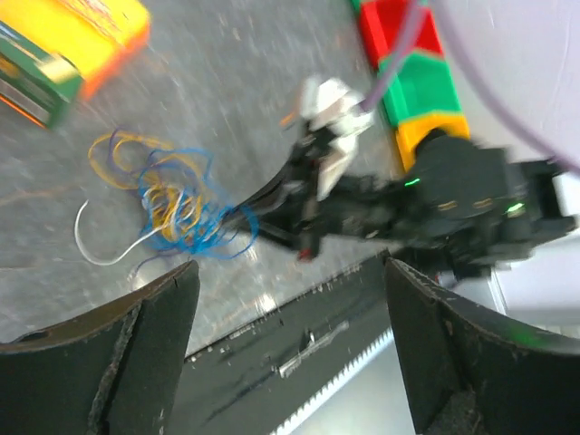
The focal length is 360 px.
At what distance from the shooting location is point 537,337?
0.215 feet

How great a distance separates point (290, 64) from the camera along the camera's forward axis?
1.743 ft

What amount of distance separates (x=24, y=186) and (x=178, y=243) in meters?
0.136

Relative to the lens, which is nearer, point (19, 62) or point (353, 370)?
point (19, 62)

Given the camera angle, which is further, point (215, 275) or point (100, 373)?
point (215, 275)

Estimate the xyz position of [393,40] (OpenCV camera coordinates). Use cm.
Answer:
(20.8, -37.8, 74.8)

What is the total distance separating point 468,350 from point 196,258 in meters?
0.327

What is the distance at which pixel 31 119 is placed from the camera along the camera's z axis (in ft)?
0.984

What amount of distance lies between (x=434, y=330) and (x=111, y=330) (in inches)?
3.09

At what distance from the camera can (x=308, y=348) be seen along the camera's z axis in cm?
43.7

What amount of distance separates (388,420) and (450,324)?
0.501 metres

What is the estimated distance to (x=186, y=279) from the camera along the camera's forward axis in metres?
0.128

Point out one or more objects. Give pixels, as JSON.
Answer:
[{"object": "white strand", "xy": [104, 263]}]

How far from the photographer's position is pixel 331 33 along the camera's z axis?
61.8 cm

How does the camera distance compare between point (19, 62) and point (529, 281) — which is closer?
point (19, 62)

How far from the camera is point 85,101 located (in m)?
0.331

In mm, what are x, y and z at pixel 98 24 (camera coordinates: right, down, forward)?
(-161, -158, 286)

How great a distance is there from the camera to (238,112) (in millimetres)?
448
